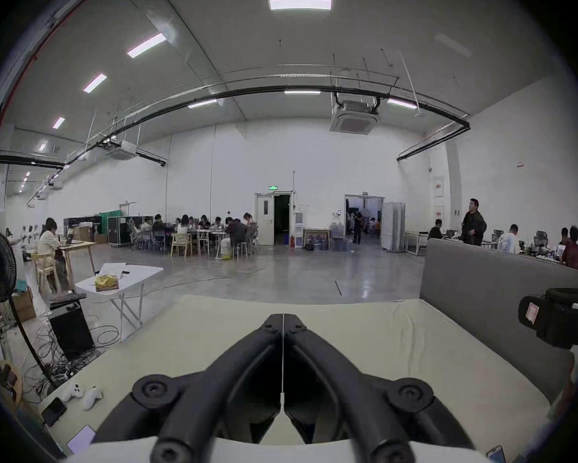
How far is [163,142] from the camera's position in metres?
7.212

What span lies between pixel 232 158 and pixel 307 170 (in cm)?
315.8

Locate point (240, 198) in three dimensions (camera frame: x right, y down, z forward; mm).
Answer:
(-1962, -1349, 7345)

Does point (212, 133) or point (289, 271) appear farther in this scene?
point (212, 133)

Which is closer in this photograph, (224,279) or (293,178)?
(224,279)

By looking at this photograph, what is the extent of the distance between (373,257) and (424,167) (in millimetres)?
5358

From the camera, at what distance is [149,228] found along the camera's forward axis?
4.823 m

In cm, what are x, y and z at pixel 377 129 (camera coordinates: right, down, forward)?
(386.0, -445.1, 675.9)

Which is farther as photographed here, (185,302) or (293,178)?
(293,178)

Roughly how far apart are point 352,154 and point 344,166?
0.665 meters

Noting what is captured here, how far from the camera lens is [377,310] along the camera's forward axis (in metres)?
1.144

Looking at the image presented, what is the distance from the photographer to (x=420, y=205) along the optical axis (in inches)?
271.67

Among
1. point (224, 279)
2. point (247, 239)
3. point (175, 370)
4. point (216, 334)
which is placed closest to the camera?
point (175, 370)

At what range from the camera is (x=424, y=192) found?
6840 mm

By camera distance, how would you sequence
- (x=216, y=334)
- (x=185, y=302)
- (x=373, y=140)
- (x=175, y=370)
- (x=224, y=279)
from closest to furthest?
1. (x=175, y=370)
2. (x=216, y=334)
3. (x=185, y=302)
4. (x=224, y=279)
5. (x=373, y=140)

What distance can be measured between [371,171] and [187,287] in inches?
296.20

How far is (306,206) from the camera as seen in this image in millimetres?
7262

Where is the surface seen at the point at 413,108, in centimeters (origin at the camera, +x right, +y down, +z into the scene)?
(450.8, -447.4, 477.0)

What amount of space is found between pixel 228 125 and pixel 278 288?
739.3 centimetres

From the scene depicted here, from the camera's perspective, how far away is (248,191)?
23.966 ft

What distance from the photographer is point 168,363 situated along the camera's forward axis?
1.853 ft

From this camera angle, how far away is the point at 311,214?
7.276m

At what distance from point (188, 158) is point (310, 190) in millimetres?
5647
